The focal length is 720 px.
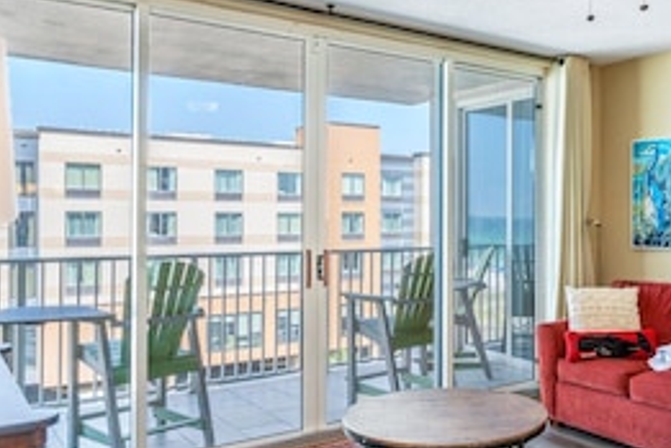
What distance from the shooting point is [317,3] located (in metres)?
4.06

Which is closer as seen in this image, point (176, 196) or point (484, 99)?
point (176, 196)

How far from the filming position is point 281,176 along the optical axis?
4217mm

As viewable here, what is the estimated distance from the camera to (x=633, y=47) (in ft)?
15.2

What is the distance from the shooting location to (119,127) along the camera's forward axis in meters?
3.85

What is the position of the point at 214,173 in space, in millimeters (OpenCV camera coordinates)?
(-603, -279, 4167)

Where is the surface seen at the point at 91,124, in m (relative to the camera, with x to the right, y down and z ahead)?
(-1.12, -0.49, 3.88)

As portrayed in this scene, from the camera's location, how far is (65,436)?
14.0 ft

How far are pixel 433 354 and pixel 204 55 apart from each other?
7.46 ft

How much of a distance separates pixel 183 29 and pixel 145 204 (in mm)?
949

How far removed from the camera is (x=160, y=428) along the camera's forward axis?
4.14m

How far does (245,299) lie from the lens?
5032 millimetres

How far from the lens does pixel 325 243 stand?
418cm

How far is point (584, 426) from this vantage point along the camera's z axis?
3.81m

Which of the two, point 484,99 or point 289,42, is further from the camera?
point 484,99

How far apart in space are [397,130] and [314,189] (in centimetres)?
76

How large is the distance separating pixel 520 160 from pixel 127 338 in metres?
2.79

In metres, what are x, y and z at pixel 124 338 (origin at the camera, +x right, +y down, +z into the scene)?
(-0.98, 0.55, 3.93)

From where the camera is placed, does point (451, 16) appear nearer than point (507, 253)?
Yes

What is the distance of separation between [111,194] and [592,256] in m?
3.20

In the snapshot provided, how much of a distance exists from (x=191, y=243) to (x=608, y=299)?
237 cm
